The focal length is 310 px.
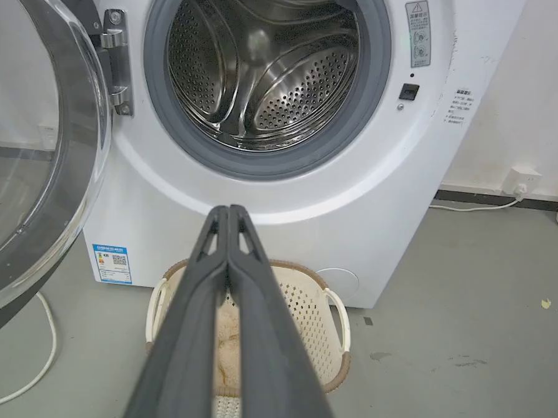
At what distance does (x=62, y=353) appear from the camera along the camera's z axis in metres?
0.492

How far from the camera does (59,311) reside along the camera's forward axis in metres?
0.554

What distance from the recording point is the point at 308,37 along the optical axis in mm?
692

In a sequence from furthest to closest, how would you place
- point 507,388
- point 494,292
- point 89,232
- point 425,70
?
point 494,292 > point 507,388 > point 89,232 > point 425,70

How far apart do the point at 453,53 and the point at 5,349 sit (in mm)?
853

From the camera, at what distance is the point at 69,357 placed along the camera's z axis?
488mm

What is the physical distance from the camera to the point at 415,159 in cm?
49.5

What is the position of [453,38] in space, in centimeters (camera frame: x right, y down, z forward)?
(22.0, -21.7, 41.0)

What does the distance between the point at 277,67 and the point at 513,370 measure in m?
0.844

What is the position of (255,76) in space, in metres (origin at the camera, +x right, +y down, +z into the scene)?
(-0.059, -0.327, 0.748)

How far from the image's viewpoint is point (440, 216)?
43.59 inches

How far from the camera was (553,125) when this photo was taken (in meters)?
1.066

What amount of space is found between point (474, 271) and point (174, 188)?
0.857 meters

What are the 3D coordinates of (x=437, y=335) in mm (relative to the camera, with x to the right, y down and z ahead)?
(352, 282, 710)

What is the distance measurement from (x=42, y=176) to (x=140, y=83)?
19.3 centimetres

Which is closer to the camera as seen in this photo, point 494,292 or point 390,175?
point 390,175

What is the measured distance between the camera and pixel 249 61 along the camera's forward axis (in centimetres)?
73.1

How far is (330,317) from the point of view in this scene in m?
0.527

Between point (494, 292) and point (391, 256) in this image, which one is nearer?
point (391, 256)

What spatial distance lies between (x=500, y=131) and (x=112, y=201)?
1.183m

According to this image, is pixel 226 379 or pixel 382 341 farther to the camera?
pixel 382 341

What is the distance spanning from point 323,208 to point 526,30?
86.3 cm

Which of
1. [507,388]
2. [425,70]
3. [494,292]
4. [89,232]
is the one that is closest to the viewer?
[425,70]
